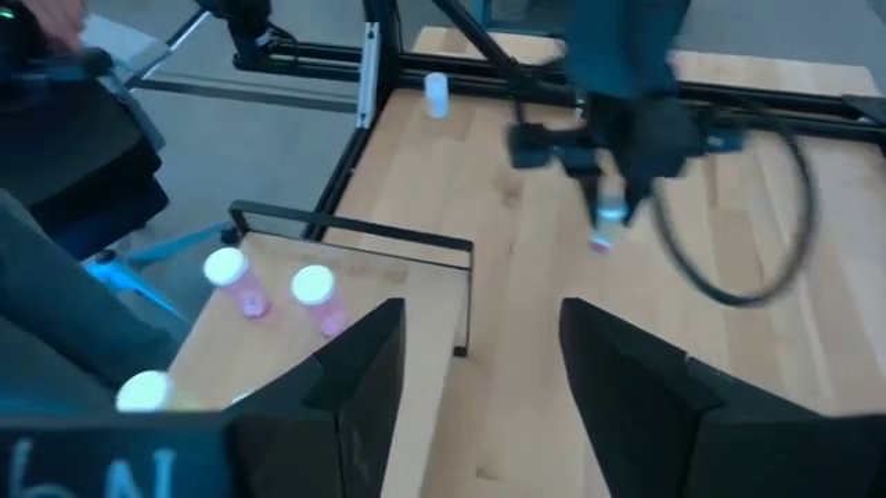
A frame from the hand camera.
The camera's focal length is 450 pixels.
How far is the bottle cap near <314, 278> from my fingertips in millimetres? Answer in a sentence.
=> It measures 203 millimetres.
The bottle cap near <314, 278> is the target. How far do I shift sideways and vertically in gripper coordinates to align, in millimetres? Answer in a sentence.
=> Move 93 millimetres to the left and 67 millimetres down.
